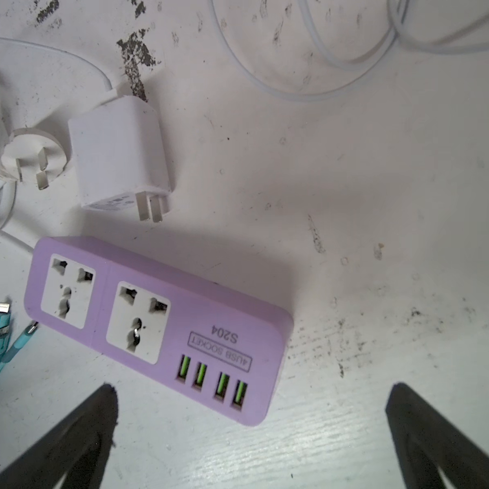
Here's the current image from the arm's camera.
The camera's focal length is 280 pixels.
**Question:** Would the white charger plug have a bigger row number than the purple power strip in an image array where row 0 is the top?
**Answer:** no

**Question:** Shifting the gripper to the camera's left: is that moving closer to the purple power strip?
**Answer:** yes

**Question:** Would the right arm have the shorter reach to the white charger plug, if arms stood at the photo's left and right edges?
**Answer:** no

